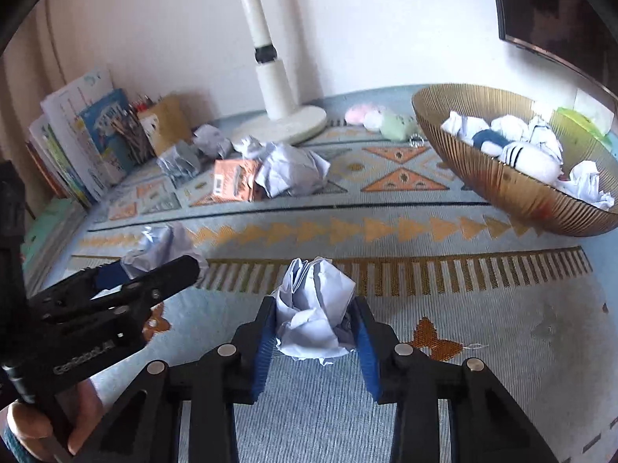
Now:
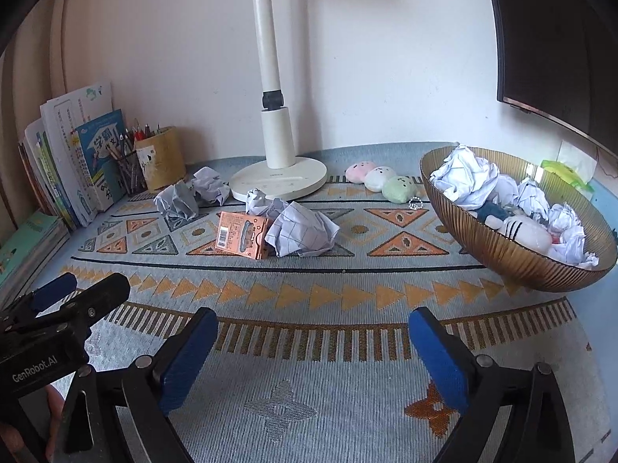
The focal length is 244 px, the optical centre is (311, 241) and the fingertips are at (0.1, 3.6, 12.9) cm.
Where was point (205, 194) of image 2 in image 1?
[206, 150]
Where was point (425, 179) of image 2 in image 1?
[417, 112]
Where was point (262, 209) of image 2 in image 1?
[255, 154]
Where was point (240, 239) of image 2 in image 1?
[234, 184]
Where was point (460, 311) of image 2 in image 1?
[459, 248]
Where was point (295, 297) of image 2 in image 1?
[284, 234]
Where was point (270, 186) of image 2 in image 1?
[267, 134]
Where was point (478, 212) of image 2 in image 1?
[474, 140]
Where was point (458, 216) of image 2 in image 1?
[450, 144]
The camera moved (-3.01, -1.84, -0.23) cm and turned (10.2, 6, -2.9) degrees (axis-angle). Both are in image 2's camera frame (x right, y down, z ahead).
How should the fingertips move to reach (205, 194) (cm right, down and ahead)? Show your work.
In image 1: (206, 150)
Lens distortion: too large to triangulate
Depth ≈ 31.8 cm
Right of the camera ≈ -15.1 cm
Down from the camera ≈ -6.7 cm
Offset = (right, down, depth) - fingertips = (-15.1, -6.7, 31.8) - (0.1, 3.6, 12.9) = (-15.2, -10.3, 18.9) cm
Between the fingers? no
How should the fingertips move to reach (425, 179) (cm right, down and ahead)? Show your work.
In image 1: (417, 112)
Lens distortion: too large to triangulate
Depth ≈ 20.1 cm
Right of the camera ≈ 10.5 cm
Down from the camera ≈ -5.7 cm
Offset = (right, down, depth) - fingertips = (10.5, -5.7, 20.1) - (0.1, 3.6, 12.9) = (10.4, -9.3, 7.2) cm
Between the fingers? no
